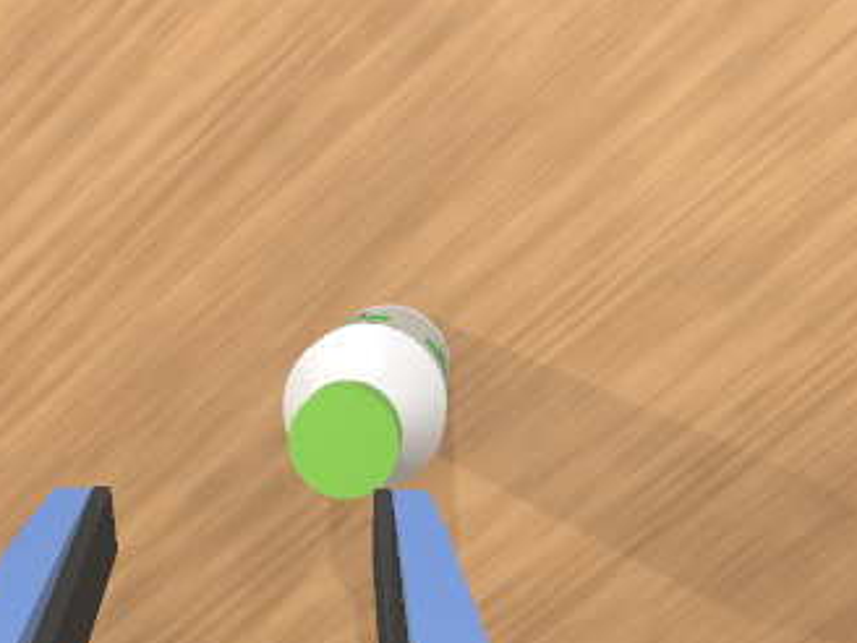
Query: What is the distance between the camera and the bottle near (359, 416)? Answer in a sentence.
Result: Looking through the camera, the bottle near (359, 416) is about 8.7 inches away.
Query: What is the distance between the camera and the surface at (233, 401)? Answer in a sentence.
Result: Looking through the camera, the surface at (233, 401) is about 14.9 inches away.
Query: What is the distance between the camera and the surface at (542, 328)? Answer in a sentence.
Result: Looking through the camera, the surface at (542, 328) is about 14.0 inches away.
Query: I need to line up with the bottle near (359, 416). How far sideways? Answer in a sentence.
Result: The arm's lateral step to align the jaws with the bottle near (359, 416) is 0.8 inches to the right.
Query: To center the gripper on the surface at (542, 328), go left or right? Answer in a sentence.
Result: Relative to the end effector, the surface at (542, 328) falls on the right.
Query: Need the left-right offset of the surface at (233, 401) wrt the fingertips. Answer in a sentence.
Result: The horizontal offset in the image from the tool tip to the surface at (233, 401) is 1.3 inches to the left.
